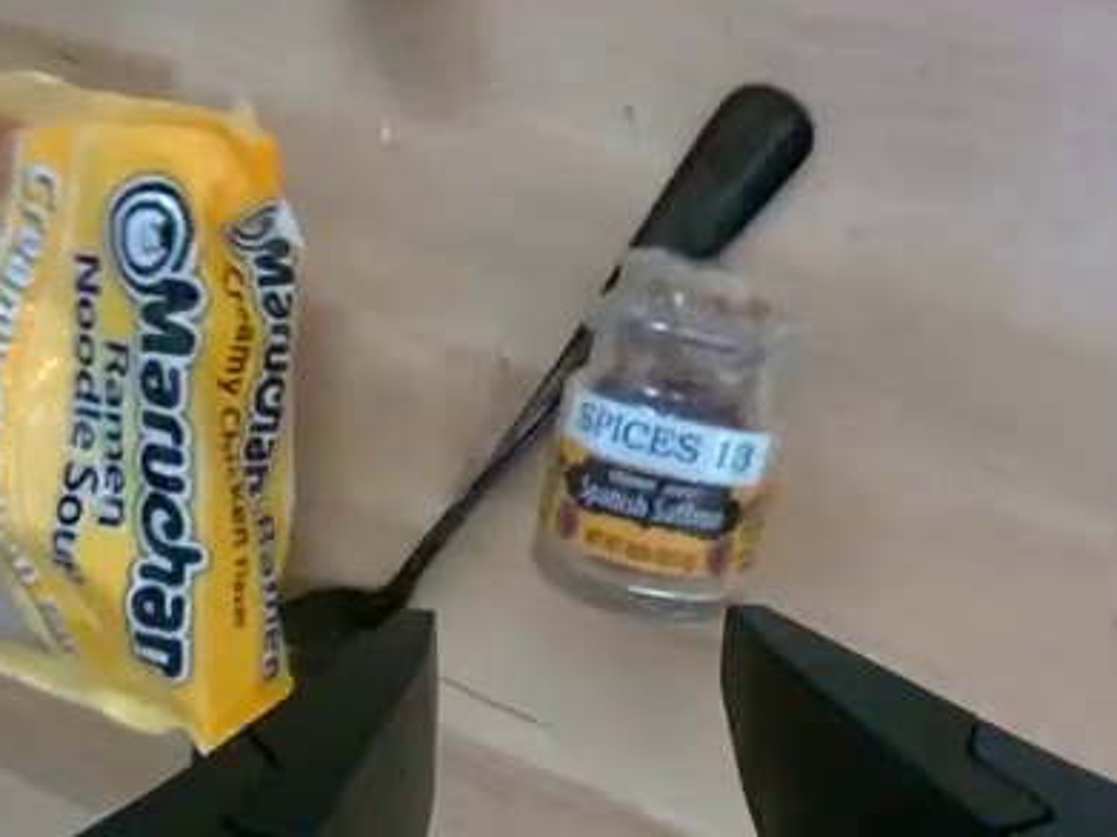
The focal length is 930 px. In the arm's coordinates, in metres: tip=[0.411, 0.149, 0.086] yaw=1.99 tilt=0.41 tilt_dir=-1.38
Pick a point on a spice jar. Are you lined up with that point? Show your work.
Spice jar: pixel (658, 469)
Where the gripper would land: (697, 535)
Error right in the picture ≈ -0.007 m
Error up in the picture ≈ 0.012 m
Picture right, in the arm's axes = (cos(yaw), sin(yaw)) = (cos(1.99), sin(1.99)) = (-0.407, 0.913)
Picture up, in the arm's axes = (-sin(yaw), cos(yaw)) = (-0.913, -0.407)
Move = error right · picture right + error up · picture up = -0.007 · (-0.407, 0.913) + 0.012 · (-0.913, -0.407) = (-0.008, -0.011) m
New position = tip + move = (0.411, 0.149) + (-0.008, -0.011) = (0.403, 0.138) m
Length of the move = √((-0.008)² + (-0.011)²) = 0.014 m
Lined up (within 0.02 m)? 0.014 < 0.02, so yes
